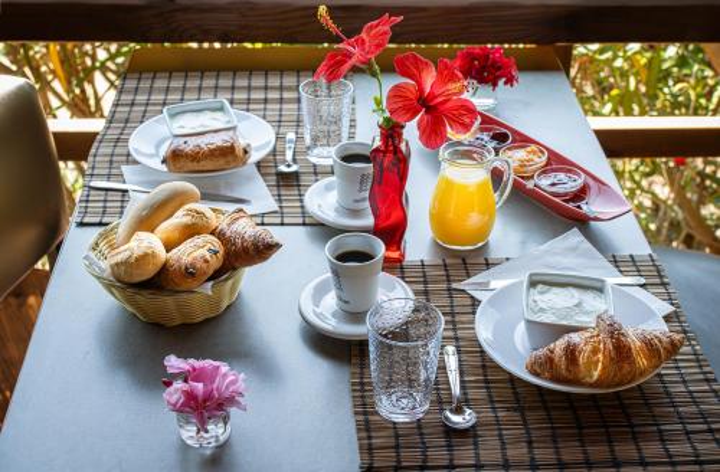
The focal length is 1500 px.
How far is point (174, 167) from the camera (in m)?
1.880
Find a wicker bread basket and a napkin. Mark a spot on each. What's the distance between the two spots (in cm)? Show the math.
Wicker bread basket: pixel (164, 298), depth ≈ 157.5 cm
Napkin: pixel (563, 262), depth ≈ 173.0 cm
Gap in the image plane ≈ 44.1 cm
Depth gap = 173.0 − 157.5 = 15.5 cm
Straight-line distance = √(gap in the image plane² + depth gap²) = √(44.1² + 15.5²) = 46.7 cm
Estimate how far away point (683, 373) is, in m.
1.561
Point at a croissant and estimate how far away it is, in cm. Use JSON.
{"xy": [605, 354], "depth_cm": 149.6}
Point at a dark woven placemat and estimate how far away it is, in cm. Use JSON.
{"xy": [189, 88], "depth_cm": 213.2}
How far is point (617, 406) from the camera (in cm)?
151.6
